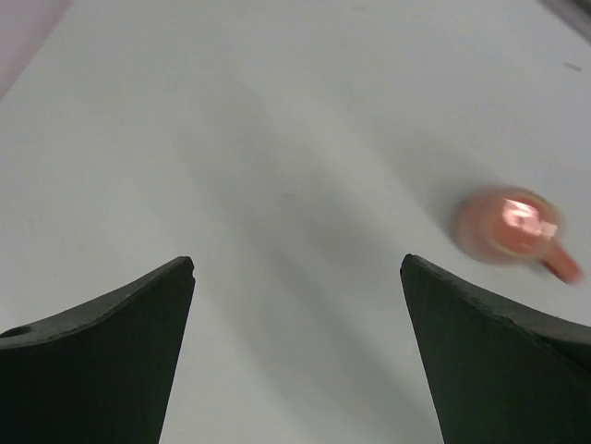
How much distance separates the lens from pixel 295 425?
1.234 ft

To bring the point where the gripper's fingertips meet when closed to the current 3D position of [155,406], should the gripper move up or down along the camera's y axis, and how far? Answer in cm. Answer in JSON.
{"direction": "down", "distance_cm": 4.0}

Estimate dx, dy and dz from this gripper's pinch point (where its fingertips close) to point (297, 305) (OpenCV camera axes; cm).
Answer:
(-0.1, 6.7, 22.6)

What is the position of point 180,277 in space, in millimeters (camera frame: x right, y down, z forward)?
(-44, 20, 133)

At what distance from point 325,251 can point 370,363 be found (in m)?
0.12

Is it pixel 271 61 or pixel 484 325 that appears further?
pixel 271 61

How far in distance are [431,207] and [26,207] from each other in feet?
1.77

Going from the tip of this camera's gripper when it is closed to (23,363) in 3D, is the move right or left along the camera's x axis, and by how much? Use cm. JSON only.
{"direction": "left", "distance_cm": 4.5}

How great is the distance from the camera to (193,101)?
1.372 feet

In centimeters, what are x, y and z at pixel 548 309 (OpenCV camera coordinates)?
(21.2, 7.2, 30.4)

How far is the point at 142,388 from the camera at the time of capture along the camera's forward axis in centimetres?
10.2

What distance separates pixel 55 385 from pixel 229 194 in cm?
34.3

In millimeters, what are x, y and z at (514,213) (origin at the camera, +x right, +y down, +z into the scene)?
(142, -7, 236)

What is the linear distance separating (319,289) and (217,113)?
22.6 cm

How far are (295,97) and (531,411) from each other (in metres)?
0.36

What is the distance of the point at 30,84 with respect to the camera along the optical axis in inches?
19.91

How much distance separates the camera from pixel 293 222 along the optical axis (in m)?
0.38

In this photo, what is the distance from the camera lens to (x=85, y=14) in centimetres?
47.3

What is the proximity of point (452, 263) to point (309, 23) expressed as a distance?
0.28 m

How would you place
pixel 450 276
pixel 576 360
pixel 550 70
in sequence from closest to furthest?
pixel 576 360
pixel 450 276
pixel 550 70

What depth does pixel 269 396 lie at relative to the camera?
1.264ft

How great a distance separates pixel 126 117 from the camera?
450mm

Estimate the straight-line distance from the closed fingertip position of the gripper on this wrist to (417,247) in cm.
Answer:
21.9

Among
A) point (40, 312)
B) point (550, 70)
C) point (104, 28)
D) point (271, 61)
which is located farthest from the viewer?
point (40, 312)

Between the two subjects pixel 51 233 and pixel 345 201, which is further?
pixel 51 233

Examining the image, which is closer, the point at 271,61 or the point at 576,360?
the point at 576,360

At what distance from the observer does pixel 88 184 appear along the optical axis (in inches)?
18.52
